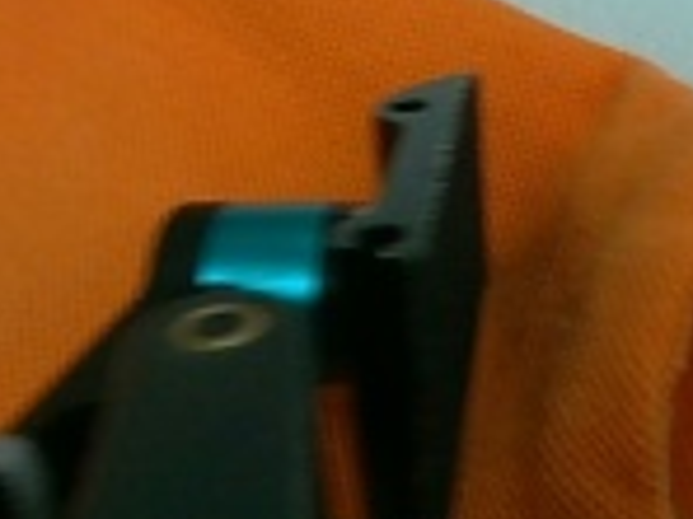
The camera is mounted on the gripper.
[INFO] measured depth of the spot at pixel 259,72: 4.8 inches
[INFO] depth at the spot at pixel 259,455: 2.5 inches
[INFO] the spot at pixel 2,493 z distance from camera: 2.8 inches
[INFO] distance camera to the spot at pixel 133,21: 5.1 inches
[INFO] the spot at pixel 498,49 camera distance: 4.3 inches
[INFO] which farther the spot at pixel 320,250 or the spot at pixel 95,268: the spot at pixel 95,268
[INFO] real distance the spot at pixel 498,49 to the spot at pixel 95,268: 1.9 inches
